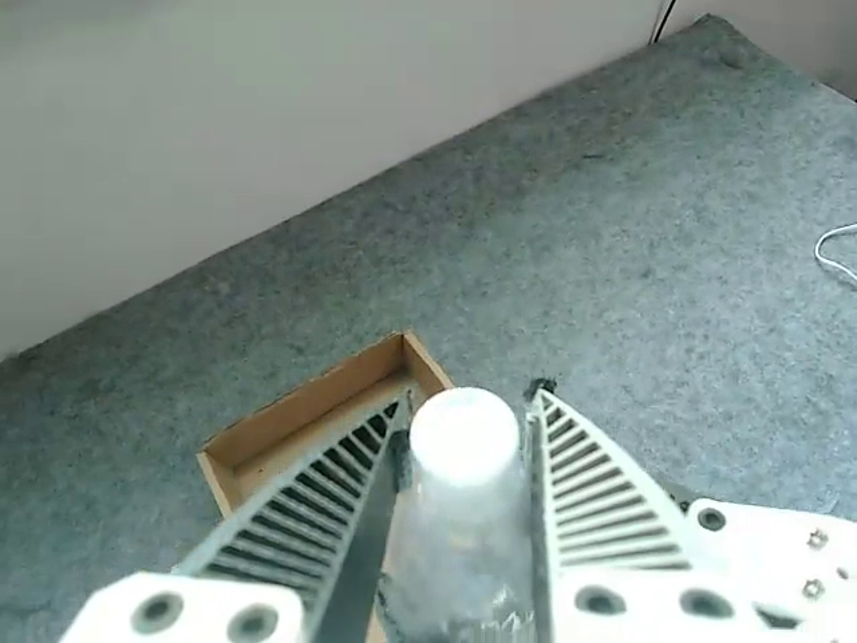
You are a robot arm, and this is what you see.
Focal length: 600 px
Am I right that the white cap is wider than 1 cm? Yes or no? yes
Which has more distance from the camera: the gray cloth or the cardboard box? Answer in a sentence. The farther one is the gray cloth.
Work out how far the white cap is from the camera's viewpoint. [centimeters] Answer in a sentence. I'd say 12.4 cm.
